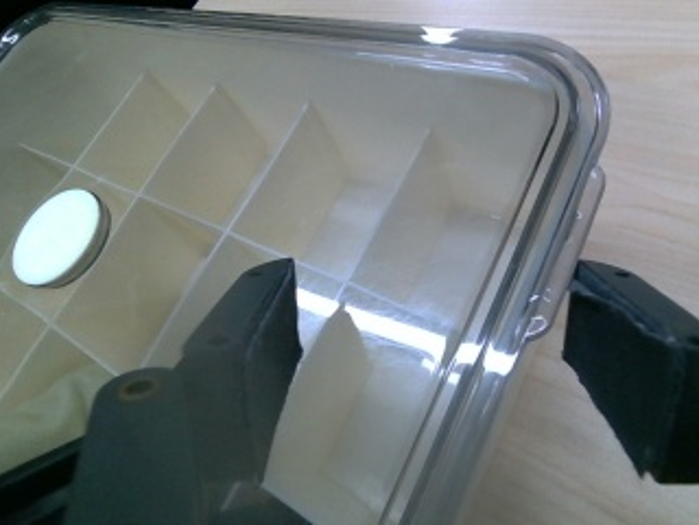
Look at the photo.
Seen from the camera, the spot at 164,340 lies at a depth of 17.5 centimetres.
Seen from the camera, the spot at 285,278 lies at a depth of 9.6 centimetres.
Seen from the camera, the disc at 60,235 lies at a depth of 16.1 centimetres.
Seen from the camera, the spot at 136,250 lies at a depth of 21.7 centimetres.
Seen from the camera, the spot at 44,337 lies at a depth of 20.0 centimetres.
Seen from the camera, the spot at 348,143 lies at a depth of 20.4 centimetres.
